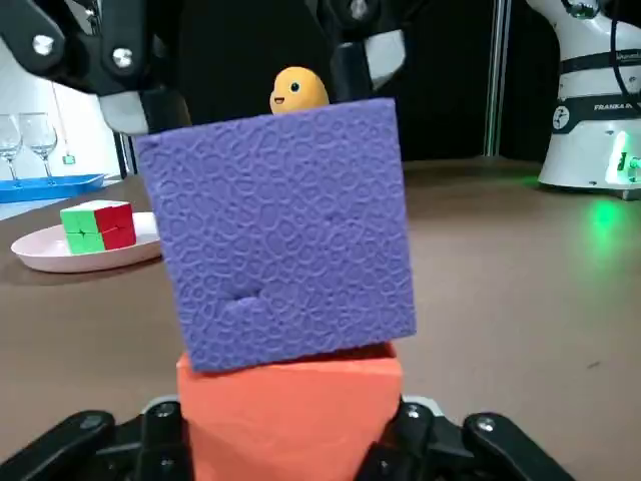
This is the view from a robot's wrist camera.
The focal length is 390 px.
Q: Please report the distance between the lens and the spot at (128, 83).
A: about 0.125 m
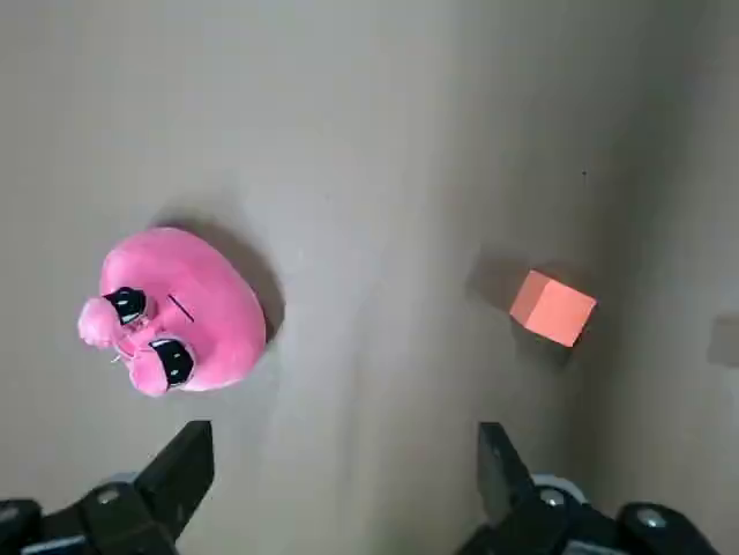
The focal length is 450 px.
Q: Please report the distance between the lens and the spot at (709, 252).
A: about 0.537 m
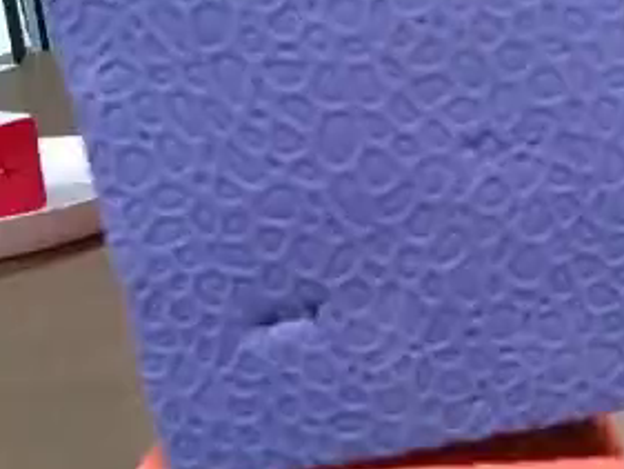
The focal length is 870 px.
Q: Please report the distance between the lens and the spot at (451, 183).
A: about 0.085 m
